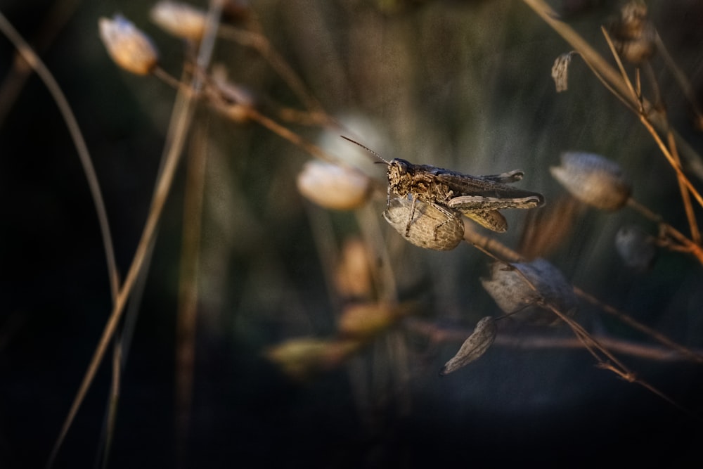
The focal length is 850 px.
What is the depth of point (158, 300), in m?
0.15
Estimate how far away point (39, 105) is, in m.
0.16
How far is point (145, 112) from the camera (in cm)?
16.6
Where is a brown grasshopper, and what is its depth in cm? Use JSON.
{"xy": [458, 192], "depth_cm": 8.3}
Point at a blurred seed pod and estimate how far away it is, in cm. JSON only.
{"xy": [310, 356], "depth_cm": 12.1}
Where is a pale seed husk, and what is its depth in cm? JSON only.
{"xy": [527, 296], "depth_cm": 8.2}
